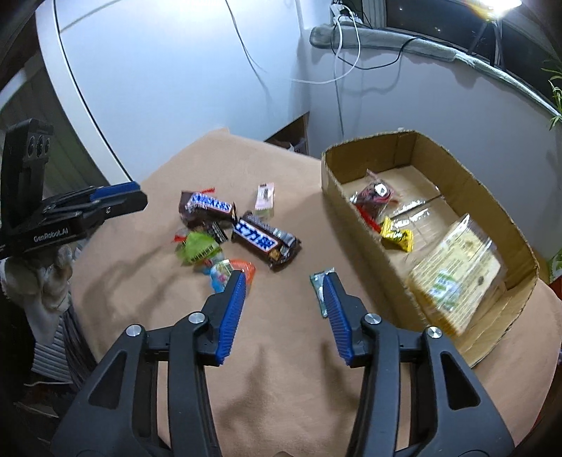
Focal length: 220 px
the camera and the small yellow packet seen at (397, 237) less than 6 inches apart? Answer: no
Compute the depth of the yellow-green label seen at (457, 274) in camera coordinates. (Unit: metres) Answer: approximately 0.141 metres
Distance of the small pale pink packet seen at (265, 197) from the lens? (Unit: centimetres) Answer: approximately 27.0 centimetres
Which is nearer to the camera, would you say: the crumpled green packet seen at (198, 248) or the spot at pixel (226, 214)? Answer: the crumpled green packet seen at (198, 248)
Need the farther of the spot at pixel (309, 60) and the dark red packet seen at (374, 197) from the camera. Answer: the spot at pixel (309, 60)
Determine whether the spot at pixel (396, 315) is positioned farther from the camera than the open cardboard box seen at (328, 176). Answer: no
